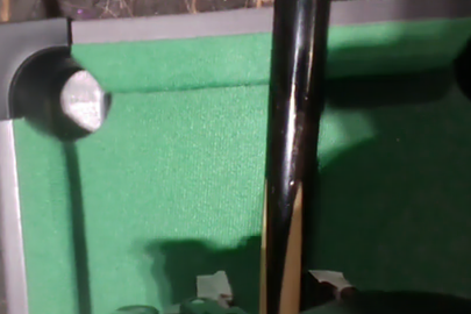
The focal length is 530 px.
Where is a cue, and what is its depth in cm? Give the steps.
Pixel: (297, 1)
Opposite edges: (268, 139), (317, 143)
Apparent span = √((317 - 268)² + (143 - 139)²) = 49 px
True span ≈ 1.7 cm
Depth = focal length × true span / apparent span = 530 × 1.7 / 49 = 18.4 cm
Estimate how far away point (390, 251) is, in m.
0.216
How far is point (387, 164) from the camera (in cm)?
21.4
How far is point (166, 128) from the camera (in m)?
0.222
